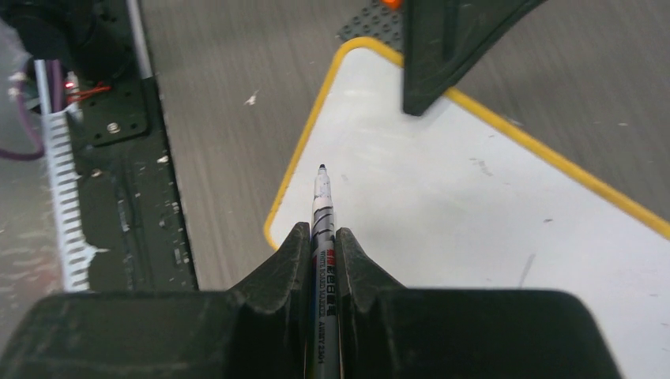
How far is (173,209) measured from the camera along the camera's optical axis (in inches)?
14.32

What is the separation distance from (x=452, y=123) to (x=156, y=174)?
0.315 meters

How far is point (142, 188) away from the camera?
0.368 m

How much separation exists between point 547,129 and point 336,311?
37.7cm

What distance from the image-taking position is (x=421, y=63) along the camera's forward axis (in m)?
0.185

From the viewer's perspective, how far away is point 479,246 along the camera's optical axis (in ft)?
0.696

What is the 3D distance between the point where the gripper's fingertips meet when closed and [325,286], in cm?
4.0

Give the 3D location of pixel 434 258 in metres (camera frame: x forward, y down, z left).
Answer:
(0.237, 0.045, -0.072)

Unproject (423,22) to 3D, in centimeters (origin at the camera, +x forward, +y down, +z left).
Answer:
(17.8, -9.0, -4.8)

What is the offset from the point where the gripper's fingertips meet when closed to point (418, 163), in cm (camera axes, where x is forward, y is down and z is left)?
(7.0, -3.7, -5.9)

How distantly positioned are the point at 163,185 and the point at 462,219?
0.308 metres

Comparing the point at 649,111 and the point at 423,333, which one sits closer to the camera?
the point at 423,333

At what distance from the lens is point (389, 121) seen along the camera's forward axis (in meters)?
0.218

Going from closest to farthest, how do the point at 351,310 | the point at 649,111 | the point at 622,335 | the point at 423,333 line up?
the point at 423,333, the point at 351,310, the point at 622,335, the point at 649,111

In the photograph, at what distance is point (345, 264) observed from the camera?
10.0 centimetres

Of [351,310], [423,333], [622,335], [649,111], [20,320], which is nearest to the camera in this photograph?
[423,333]

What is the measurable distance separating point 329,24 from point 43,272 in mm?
415

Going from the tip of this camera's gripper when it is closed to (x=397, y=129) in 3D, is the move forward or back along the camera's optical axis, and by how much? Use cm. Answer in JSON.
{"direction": "forward", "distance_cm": 6.8}

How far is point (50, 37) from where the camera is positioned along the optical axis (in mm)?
296

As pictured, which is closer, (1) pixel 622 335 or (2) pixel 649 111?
(1) pixel 622 335

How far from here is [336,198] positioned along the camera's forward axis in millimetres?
261

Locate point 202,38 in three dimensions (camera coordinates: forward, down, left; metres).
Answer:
(0.407, -0.187, 0.154)

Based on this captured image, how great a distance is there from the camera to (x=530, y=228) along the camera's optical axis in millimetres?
189

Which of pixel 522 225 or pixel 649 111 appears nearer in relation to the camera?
pixel 522 225

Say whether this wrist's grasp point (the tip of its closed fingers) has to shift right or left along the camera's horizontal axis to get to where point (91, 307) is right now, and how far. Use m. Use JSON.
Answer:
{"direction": "left", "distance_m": 0.021}

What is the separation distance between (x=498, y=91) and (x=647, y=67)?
0.577 ft

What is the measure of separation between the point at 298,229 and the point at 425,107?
111 mm
